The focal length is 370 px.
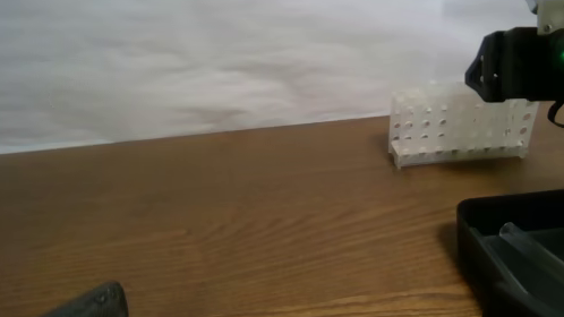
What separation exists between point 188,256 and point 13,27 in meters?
0.45

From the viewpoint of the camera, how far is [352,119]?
25.28 inches

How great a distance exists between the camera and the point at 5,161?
61.7cm

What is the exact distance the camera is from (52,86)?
23.42 inches

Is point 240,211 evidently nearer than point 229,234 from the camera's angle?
No

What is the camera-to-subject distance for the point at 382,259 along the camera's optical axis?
0.34 meters

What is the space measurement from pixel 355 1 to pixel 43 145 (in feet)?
1.85

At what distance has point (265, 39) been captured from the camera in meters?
0.57

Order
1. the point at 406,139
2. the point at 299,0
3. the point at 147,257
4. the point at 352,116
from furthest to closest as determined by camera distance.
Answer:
the point at 352,116 > the point at 299,0 > the point at 406,139 > the point at 147,257

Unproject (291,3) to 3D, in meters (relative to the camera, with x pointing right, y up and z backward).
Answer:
(0.015, 0.230, -0.552)

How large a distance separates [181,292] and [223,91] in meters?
0.36

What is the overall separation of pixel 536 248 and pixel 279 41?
0.44m

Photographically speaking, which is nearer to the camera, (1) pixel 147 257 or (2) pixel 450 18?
(1) pixel 147 257

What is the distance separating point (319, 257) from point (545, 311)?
0.29 metres

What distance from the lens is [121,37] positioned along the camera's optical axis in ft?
1.85

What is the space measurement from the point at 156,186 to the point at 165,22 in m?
0.25

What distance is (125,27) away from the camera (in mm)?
558

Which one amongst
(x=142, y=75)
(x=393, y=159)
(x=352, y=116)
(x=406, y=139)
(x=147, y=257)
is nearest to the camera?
(x=147, y=257)

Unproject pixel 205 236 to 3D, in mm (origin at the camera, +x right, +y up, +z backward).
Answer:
(-82, -84, -399)

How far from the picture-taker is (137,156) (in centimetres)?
58.7

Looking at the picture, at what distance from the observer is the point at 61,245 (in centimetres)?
40.8

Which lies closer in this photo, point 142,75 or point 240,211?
point 240,211

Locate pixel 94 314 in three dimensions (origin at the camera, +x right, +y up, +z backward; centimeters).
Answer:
(-4.4, -3.7, -8.7)
